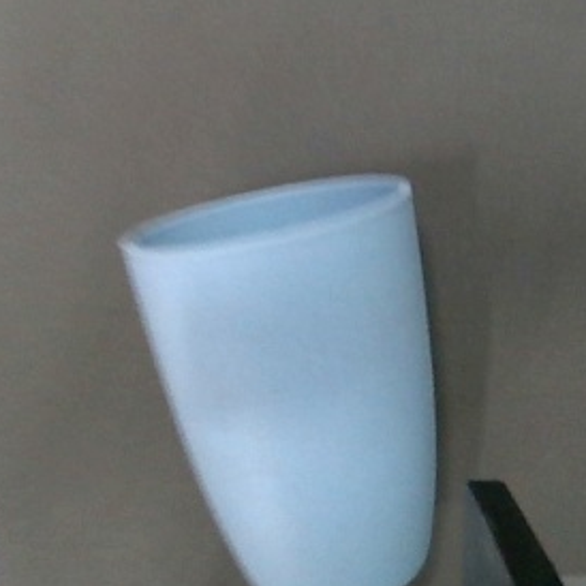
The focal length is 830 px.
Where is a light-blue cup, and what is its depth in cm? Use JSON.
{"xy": [283, 304], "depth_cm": 19.7}
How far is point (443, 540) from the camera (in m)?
0.260
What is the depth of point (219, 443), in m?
0.215
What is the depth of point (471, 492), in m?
0.143
